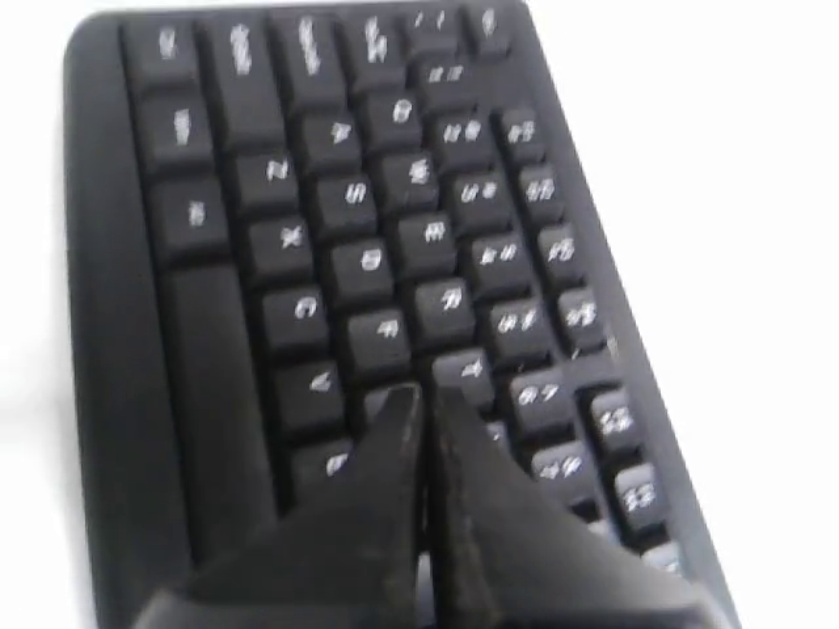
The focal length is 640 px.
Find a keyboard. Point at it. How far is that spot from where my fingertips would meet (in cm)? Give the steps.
Where the fingertips would meet: at (426, 469), depth ≈ 12.0 cm
Keyboard: at (331, 209), depth ≈ 16.9 cm
Ahead = object depth - fingertip depth = 16.9 - 12.0 = 4.9 cm
Right of the fingertips ≈ -2.4 cm
Down from the fingertips ≈ -5.5 cm
Straight-line distance = √(ahead² + right² + down²) = √(4.9² + (-2.4)² + (-5.5)²) = 7.7 cm
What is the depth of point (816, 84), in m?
0.272
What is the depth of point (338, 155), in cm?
17.4
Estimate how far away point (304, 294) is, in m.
0.160
